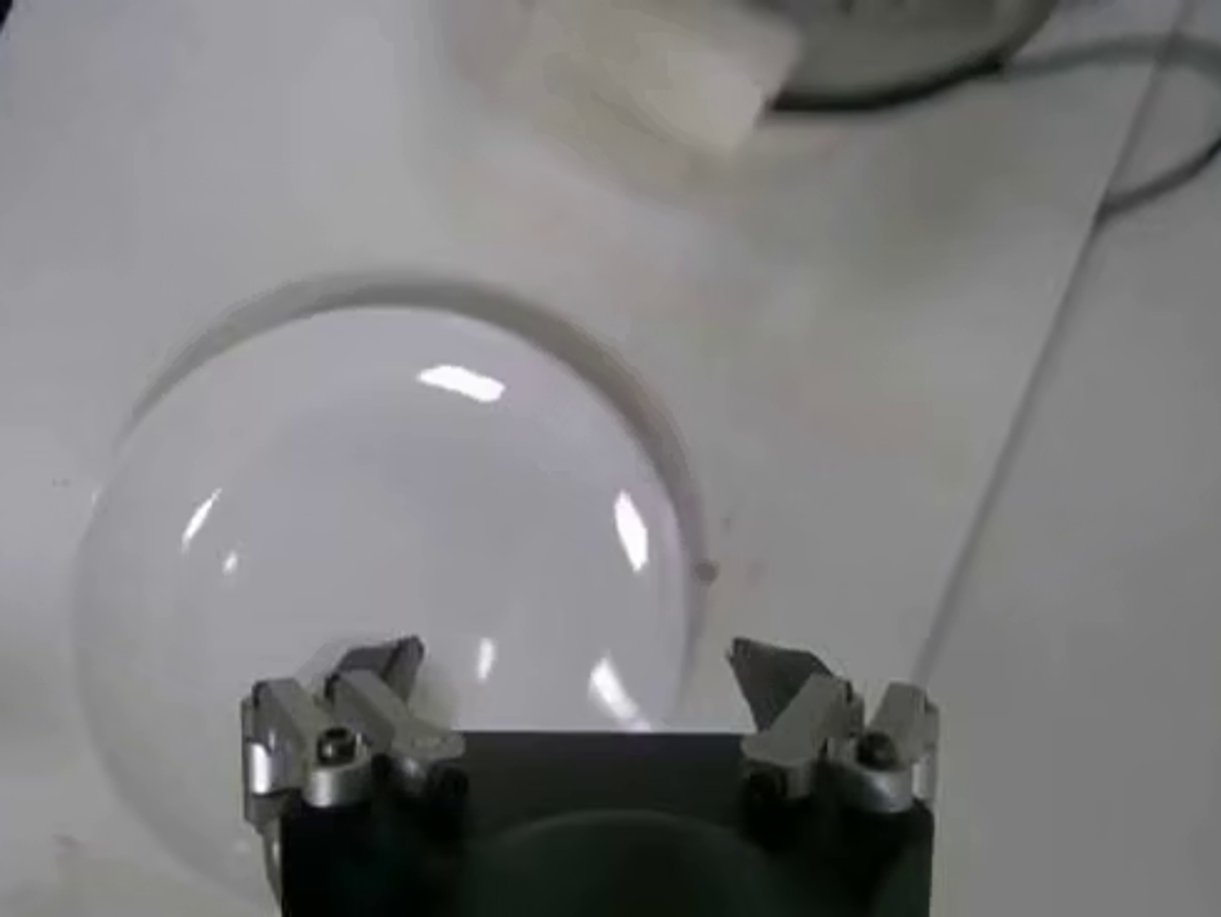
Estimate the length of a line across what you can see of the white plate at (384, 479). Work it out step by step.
Physical span ≈ 30.6 cm
Opposite edges: (80, 679), (646, 451)
Span in the image = √((646 - 80)² + (679 - 451)²) = 610 px
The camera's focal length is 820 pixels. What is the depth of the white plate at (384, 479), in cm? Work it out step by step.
Depth = focal length · physical span / span in the image = 820 · 30.6 / 610 = 41.1 cm
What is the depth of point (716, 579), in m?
0.459
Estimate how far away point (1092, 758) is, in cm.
50.0
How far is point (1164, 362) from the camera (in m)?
0.498
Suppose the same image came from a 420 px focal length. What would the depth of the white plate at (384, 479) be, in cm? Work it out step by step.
Depth = focal length · physical span / span in the image = 420 · 30.6 / 610 = 21.1 cm
